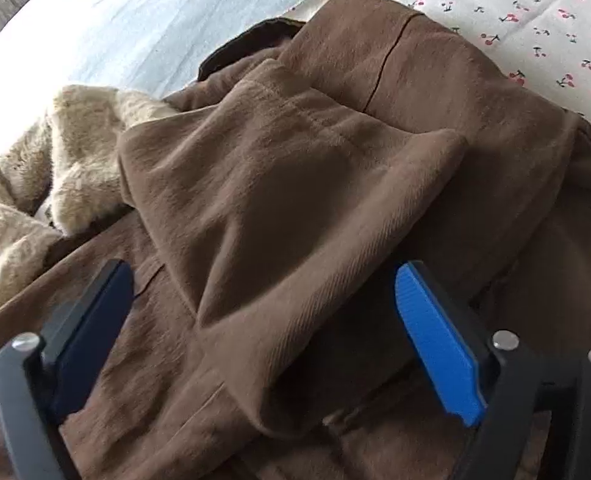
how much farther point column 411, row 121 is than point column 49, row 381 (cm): 12.4
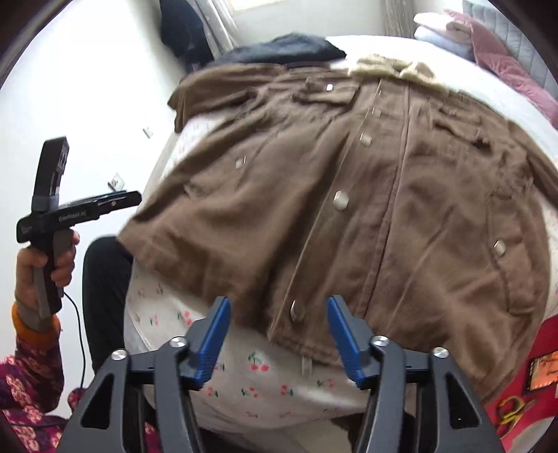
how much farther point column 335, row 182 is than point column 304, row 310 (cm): 5.6
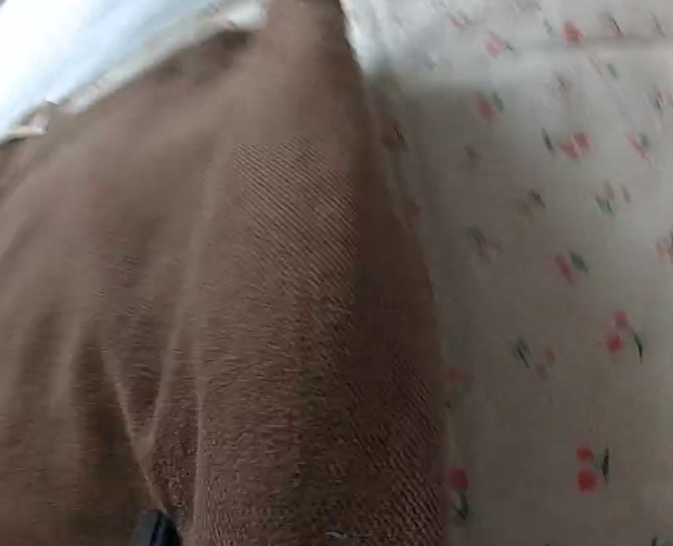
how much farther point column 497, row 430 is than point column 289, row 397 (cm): 5.8
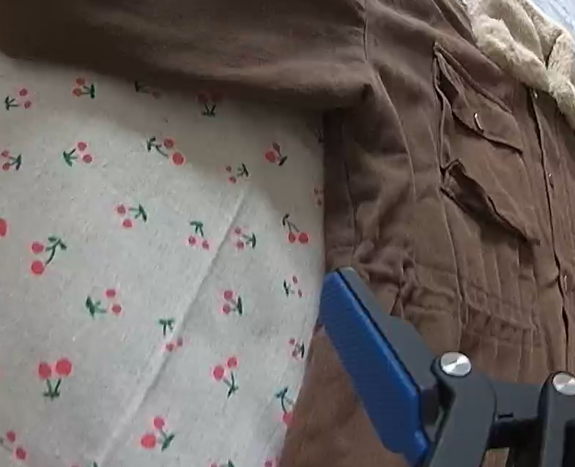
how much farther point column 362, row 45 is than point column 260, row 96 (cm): 7.1
